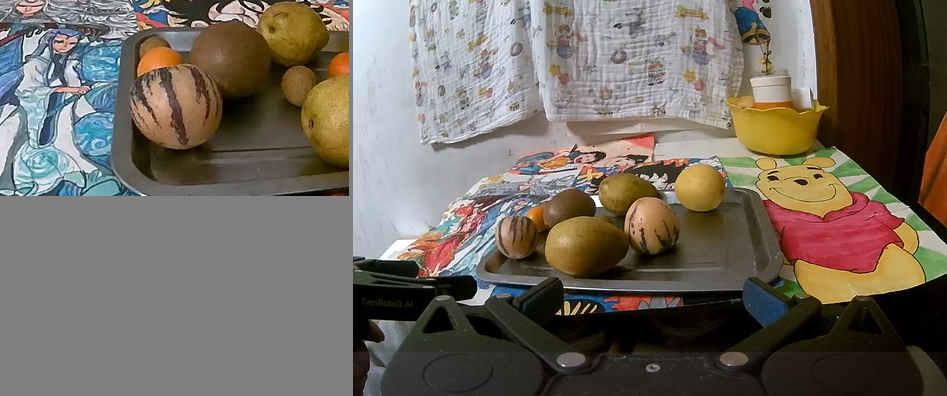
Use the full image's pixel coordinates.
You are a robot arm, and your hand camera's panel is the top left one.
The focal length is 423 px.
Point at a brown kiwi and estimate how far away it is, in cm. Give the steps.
Location: (230, 59)
Opposite edges: (205, 28), (262, 86)
Apparent span = √((262 - 205)² + (86 - 28)²) = 81 px
Physical span ≈ 5.6 cm
Depth = focal length · physical span / apparent span = 423 · 5.6 / 81 = 29.2 cm
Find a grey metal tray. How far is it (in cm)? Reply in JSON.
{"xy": [264, 165], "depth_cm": 23.9}
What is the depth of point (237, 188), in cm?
20.3
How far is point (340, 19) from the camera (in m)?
0.431
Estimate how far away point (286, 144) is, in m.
0.255
